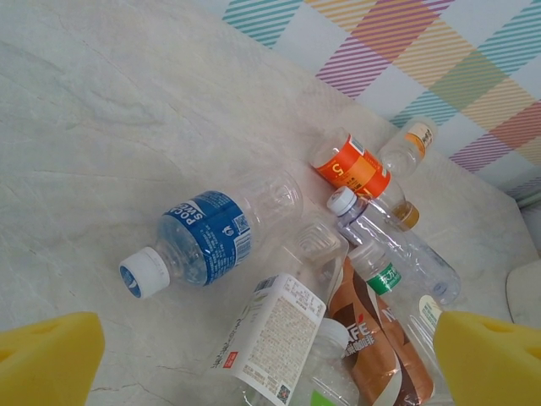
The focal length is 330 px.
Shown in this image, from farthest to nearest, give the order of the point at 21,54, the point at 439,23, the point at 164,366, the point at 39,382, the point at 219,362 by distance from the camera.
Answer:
1. the point at 439,23
2. the point at 21,54
3. the point at 164,366
4. the point at 219,362
5. the point at 39,382

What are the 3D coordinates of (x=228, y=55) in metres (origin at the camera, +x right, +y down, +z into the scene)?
(-0.050, -0.201, 0.446)

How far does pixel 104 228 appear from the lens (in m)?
0.257

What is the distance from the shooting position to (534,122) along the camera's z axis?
605 mm

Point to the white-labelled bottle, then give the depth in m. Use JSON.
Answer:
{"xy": [270, 347], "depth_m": 0.208}

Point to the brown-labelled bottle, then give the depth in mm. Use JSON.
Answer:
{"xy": [371, 351], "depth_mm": 274}

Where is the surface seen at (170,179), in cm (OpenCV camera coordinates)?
(-8.9, -2.3, 30.9)

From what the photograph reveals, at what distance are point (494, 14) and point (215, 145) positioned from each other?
1.440 ft

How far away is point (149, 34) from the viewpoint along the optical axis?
0.385 m

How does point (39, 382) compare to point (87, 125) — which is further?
point (87, 125)

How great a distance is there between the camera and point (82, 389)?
8.4 centimetres

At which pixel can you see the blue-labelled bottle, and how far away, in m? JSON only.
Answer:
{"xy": [207, 236], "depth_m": 0.228}

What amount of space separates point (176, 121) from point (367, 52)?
13.49 inches

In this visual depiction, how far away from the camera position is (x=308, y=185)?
407 millimetres

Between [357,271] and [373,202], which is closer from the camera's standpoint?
[357,271]

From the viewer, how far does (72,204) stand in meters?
0.253

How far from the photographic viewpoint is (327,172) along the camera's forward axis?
0.394 m

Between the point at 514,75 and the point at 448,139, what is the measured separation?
0.148 meters

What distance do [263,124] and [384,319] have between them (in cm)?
26.0

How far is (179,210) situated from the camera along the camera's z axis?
9.32 inches
